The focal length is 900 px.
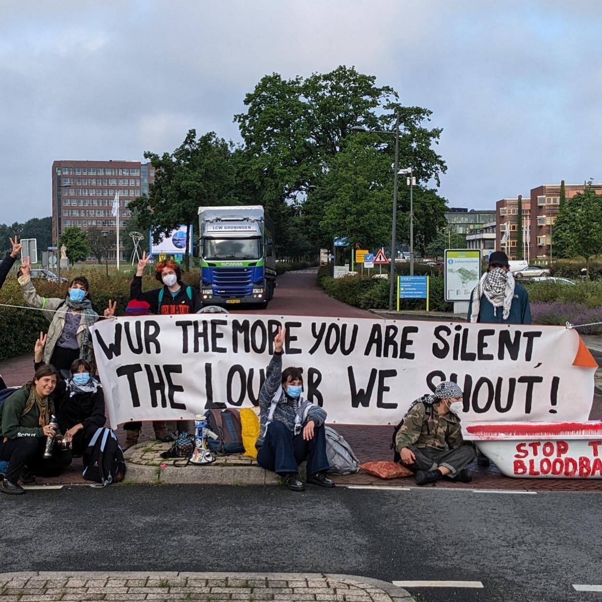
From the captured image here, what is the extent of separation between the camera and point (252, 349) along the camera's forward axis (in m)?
9.38

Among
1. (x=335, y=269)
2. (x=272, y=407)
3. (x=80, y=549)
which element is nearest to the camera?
(x=80, y=549)

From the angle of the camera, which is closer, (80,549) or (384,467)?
(80,549)

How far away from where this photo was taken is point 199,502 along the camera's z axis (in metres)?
7.65

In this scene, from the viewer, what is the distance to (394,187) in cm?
4197

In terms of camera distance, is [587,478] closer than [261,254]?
Yes

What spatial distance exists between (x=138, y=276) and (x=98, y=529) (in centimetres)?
383

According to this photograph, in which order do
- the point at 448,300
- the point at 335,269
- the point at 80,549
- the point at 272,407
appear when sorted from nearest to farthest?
1. the point at 80,549
2. the point at 272,407
3. the point at 448,300
4. the point at 335,269

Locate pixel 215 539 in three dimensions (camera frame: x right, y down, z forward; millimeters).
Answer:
(-628, 1740, 6543)

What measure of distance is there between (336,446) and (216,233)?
2753cm

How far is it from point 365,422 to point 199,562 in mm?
3743

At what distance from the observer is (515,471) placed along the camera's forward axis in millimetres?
8676

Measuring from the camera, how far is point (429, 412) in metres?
8.75

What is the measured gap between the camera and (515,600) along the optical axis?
18.0 feet

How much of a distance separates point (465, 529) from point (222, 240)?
95.9 feet

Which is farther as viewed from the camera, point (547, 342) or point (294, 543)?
point (547, 342)

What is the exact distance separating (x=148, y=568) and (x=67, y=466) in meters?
3.08

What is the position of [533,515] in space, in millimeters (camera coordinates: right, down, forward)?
(1893, 1751, 7467)

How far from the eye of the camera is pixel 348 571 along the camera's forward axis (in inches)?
233

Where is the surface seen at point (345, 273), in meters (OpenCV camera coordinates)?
(2.79, -1.76, 57.27)

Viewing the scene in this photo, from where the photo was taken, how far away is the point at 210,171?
4885 centimetres

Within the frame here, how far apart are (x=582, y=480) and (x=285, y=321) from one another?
3272 mm

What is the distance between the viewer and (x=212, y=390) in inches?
366
